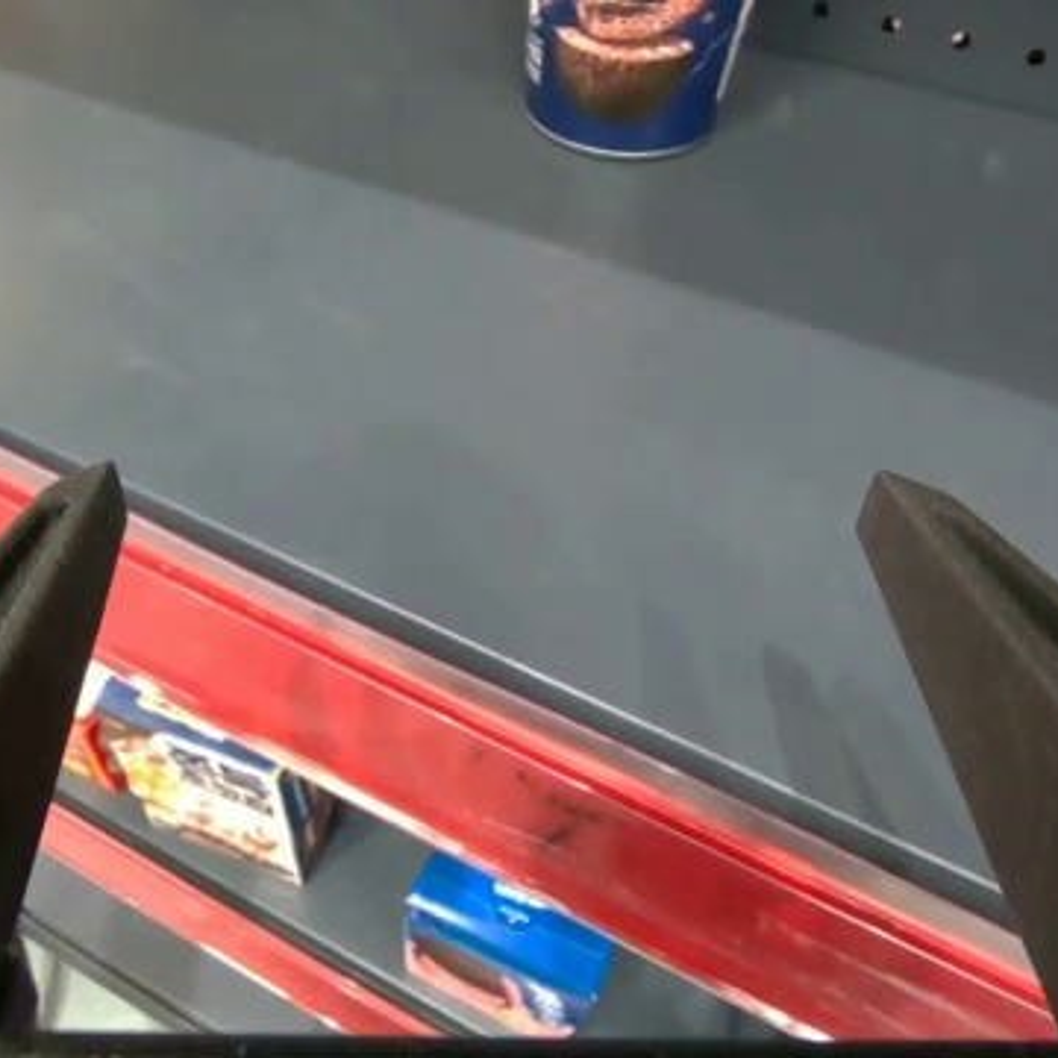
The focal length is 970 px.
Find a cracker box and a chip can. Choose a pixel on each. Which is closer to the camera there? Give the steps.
Cracker box: at (504, 950), depth ≈ 44.4 cm
Chip can: at (627, 57), depth ≈ 30.3 cm
Comparison: 30.3 < 44.4
Answer: chip can
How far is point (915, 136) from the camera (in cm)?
34.6
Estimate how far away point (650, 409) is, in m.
0.269
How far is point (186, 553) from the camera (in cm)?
24.1
